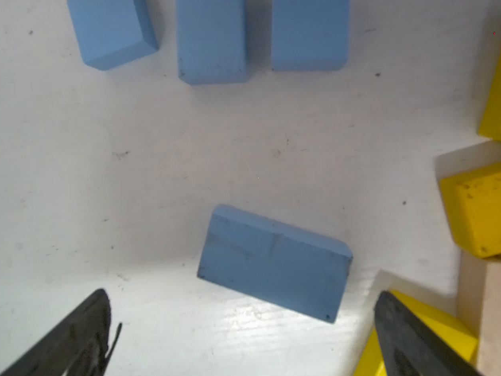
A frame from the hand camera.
Determine the displacement, expressed in the gripper frame, that brings the fingertips to the block at (265, 258).
About 0.3 inches right, 0.0 inches up and 0.8 inches forward.
